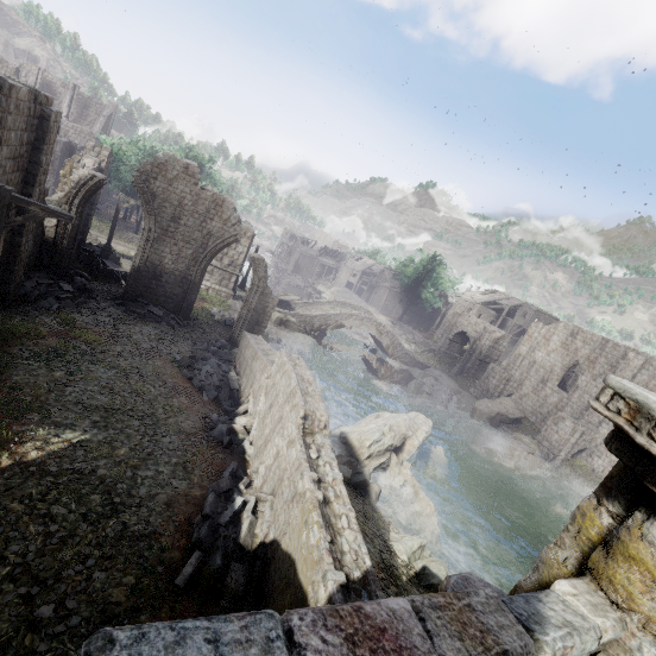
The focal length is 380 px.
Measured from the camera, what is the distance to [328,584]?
15.9 ft

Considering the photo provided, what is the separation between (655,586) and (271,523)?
21.7ft

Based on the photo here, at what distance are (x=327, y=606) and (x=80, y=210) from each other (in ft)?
67.6

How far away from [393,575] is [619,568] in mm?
9267

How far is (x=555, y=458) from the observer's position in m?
30.4

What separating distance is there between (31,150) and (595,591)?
16836 millimetres

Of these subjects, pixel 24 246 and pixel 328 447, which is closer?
pixel 328 447

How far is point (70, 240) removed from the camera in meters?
17.6

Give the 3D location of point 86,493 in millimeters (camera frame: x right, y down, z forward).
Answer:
(-4870, 3349, 7423)

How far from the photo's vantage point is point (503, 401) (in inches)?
1384

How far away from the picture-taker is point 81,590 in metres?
5.70

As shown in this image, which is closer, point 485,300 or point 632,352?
point 632,352

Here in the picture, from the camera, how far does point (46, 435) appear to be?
8486 millimetres

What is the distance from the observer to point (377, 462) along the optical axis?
16734 mm

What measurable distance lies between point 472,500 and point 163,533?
1967 cm

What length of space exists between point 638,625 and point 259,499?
7.45m

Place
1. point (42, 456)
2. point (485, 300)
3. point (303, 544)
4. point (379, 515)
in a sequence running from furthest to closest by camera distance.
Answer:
point (485, 300) → point (379, 515) → point (42, 456) → point (303, 544)

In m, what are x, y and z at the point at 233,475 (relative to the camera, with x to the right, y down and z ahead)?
(-2.48, 3.90, 9.78)

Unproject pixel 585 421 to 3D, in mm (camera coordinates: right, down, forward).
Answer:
(21201, 7763, 31557)

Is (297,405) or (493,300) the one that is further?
(493,300)

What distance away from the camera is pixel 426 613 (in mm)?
1463

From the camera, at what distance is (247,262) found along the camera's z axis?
7580 centimetres

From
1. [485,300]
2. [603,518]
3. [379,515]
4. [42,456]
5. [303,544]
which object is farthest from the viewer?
[485,300]
